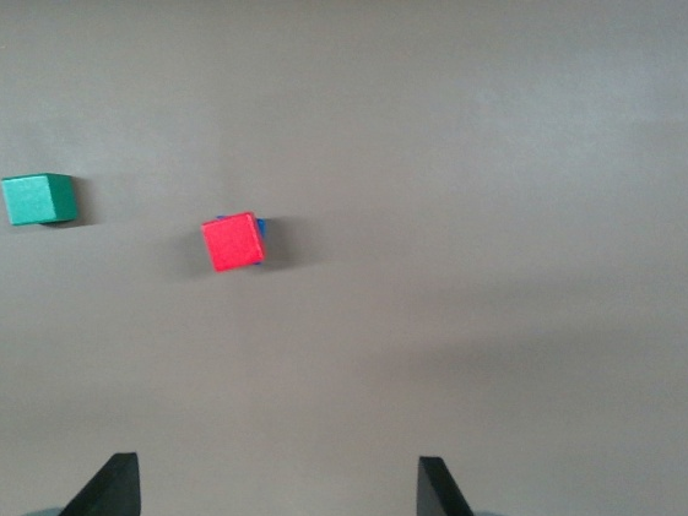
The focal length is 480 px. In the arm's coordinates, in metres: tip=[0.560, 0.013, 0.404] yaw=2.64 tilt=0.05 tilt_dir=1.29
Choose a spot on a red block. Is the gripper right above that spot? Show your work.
Red block: pixel (234, 240)
Where the gripper would land: (298, 291)
Gap right in the picture ≈ -0.061 m
Gap up in the picture ≈ 0.065 m
Picture right, in the arm's axes = (cos(yaw), sin(yaw)) = (cos(2.64), sin(2.64)) = (-0.877, 0.481)
Picture up, in the arm's axes = (-sin(yaw), cos(yaw)) = (-0.481, -0.877)
Move = gap right × picture right + gap up × picture up = -0.061 × (-0.877, 0.481) + 0.065 × (-0.481, -0.877) = (0.022, -0.086) m
New position = tip + move = (0.560, 0.013) + (0.022, -0.086) = (0.582, -0.073) m
Distance to move = √(0.022² + (-0.086)²) = 0.089 m
Lined up (within 0.02 m)? 0.089 ≥ 0.02, so no
